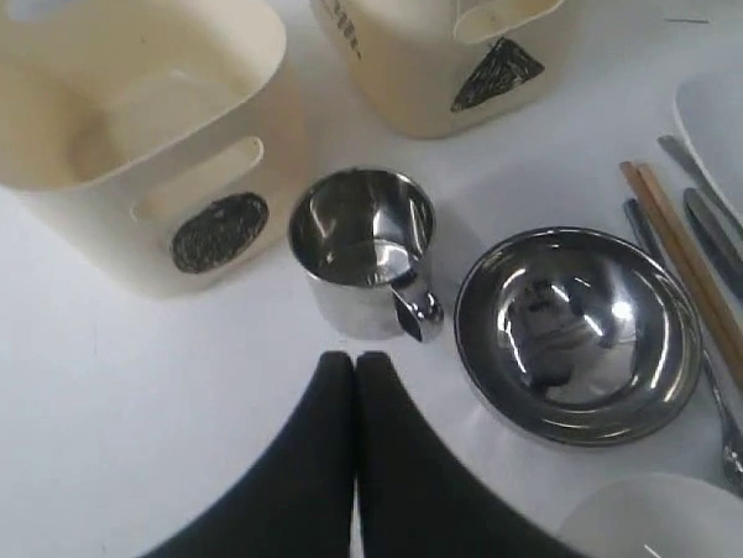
How far are the gripper fingertips from the plate located at x=653, y=515? Give it in mm. Reply in plain English.

Distance from the claw tips to the plate located at x=653, y=515 is estimated at 235 mm.

Distance of the steel bowl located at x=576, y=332 from the gripper fingertips? Give it in mm. Reply in plain English.

The gap between the jaw tips and the steel bowl is about 238 mm.

